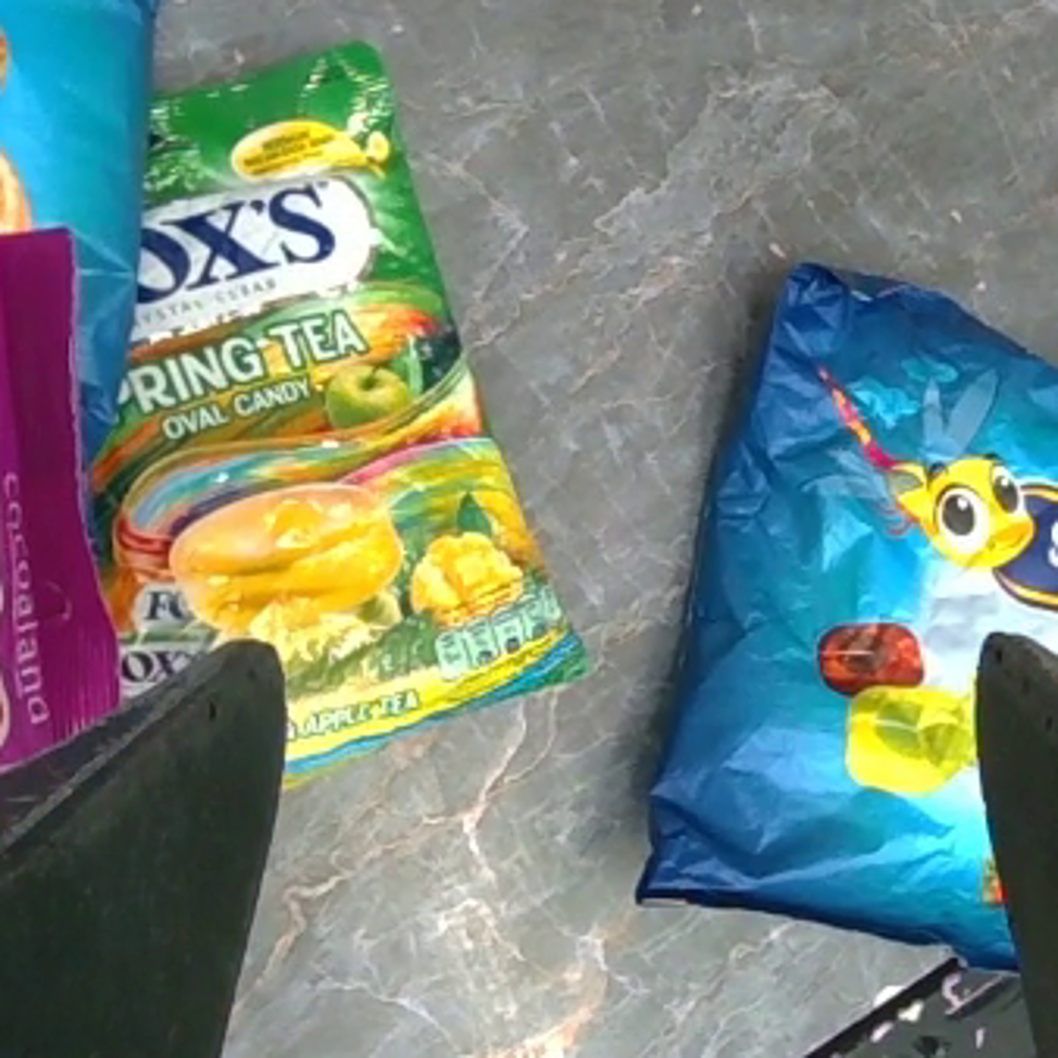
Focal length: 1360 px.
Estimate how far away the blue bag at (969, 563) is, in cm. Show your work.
True size ≈ 17.6 cm
Edges: (853, 927), (1035, 358)
Size in the image = √((1035 - 853)² + (927 - 358)²) = 597 px
Distance from the camera = focal length × true size / size in the image = 1360 × 17.6 / 597 = 40.1 cm
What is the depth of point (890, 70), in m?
0.434
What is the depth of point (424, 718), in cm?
32.6
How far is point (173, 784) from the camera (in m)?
0.114
